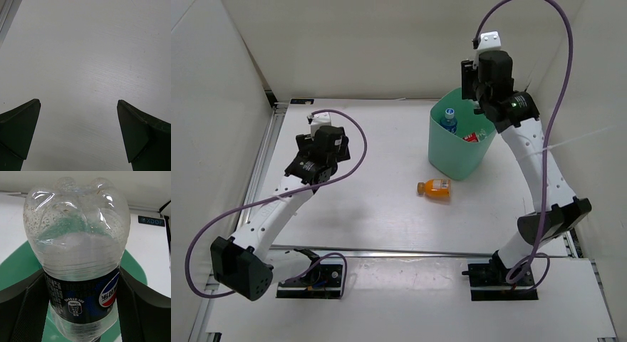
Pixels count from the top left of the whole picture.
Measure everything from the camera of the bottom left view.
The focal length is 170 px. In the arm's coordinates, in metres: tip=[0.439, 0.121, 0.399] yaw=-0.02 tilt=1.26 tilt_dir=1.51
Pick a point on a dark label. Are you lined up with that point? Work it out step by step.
Dark label: at (83, 299)
Spot straight below the gripper: (83, 268)
Gap right in the picture: about -0.002 m
Gap up in the picture: about -0.030 m
Picture right, in the arm's axes = (cos(yaw), sin(yaw)) = (cos(-0.02), sin(-0.02)) = (1.000, -0.020)
Picture up, in the arm's axes = (-sin(yaw), cos(yaw)) = (0.020, 1.000)
Move = gap right * picture right + gap up * picture up = -0.002 * (1.000, -0.020) + (-0.030) * (0.020, 1.000) = (-0.003, -0.030) m
Goal = tip + move = (0.439, 0.121) + (-0.003, -0.030) = (0.436, 0.091) m
Distance to move = sqrt((-0.003)^2 + (-0.030)^2) = 0.030 m
Lined up (within 0.02 m)? 0.030 >= 0.02, so no
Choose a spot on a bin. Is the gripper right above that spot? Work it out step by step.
Bin: at (11, 268)
Spot straight below the gripper: (83, 268)
Gap right in the picture: about -0.106 m
Gap up in the picture: about 0.032 m
Picture right, in the arm's axes = (cos(yaw), sin(yaw)) = (cos(-0.02), sin(-0.02)) = (1.000, -0.020)
Picture up, in the arm's axes = (-sin(yaw), cos(yaw)) = (0.020, 1.000)
Move = gap right * picture right + gap up * picture up = -0.106 * (1.000, -0.020) + 0.032 * (0.020, 1.000) = (-0.105, 0.034) m
Goal = tip + move = (0.439, 0.121) + (-0.105, 0.034) = (0.334, 0.155) m
Distance to move = sqrt((-0.105)^2 + 0.034^2) = 0.110 m
Lined up (within 0.02 m)? 0.110 >= 0.02, so no
